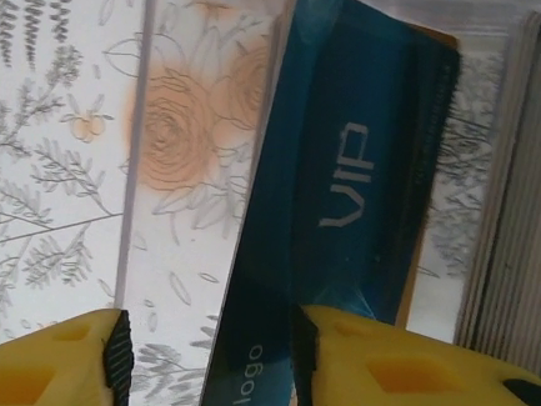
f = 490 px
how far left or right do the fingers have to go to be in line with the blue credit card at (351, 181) 28 millimeters right.
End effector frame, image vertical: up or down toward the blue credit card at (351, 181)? Up.
